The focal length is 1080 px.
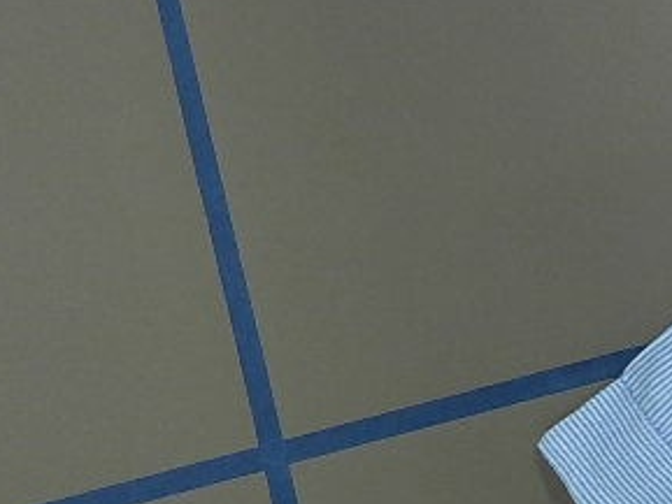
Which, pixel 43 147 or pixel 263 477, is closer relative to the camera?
pixel 263 477

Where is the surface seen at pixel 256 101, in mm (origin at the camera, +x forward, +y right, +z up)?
(473, -34, 65)

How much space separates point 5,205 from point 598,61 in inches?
10.26

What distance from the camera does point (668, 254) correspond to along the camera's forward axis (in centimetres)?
44.0

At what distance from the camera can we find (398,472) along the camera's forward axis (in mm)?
430

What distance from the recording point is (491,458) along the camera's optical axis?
427 millimetres

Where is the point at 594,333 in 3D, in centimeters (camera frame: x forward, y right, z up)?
(43.5, 10.6, -3.3)

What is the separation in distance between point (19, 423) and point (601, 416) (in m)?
0.235

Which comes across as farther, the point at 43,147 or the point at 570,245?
the point at 43,147

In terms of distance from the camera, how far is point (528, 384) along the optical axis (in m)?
0.433

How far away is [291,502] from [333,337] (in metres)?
0.068

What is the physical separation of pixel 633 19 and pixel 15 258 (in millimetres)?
283

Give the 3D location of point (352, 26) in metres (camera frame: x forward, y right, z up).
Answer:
(0.477, 0.007, 0.098)

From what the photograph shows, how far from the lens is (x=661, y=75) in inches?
18.04

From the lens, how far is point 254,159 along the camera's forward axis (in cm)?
46.7

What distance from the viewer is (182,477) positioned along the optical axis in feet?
1.434

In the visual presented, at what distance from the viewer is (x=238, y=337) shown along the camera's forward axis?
1.472 feet

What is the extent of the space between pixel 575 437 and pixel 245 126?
191mm

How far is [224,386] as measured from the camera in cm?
44.4

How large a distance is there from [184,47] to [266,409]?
163 millimetres

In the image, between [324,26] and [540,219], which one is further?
[324,26]
